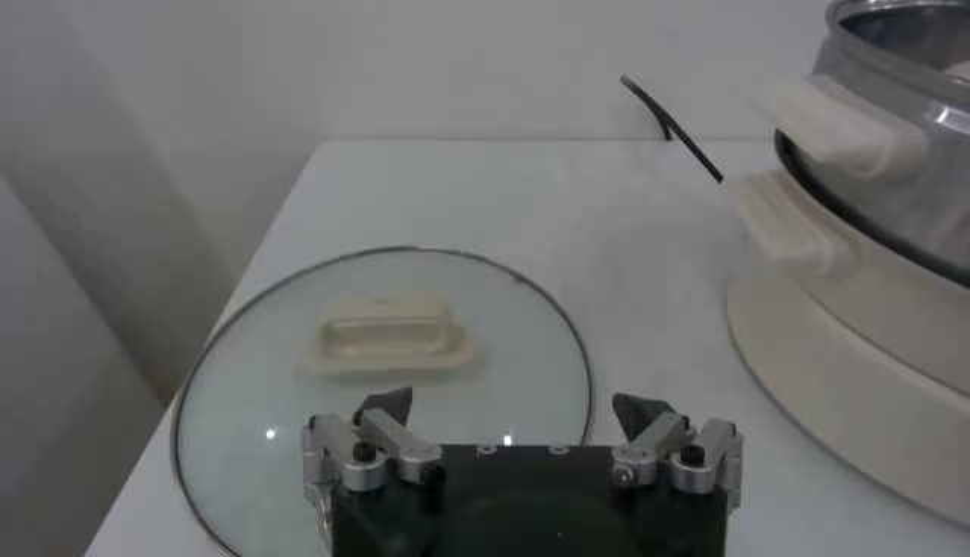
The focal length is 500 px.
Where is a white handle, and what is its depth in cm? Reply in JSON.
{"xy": [804, 245], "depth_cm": 27.0}
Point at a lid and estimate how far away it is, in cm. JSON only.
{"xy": [261, 385], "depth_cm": 34.6}
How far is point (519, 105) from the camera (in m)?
0.614
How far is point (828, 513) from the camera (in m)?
0.291
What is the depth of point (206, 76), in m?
0.578
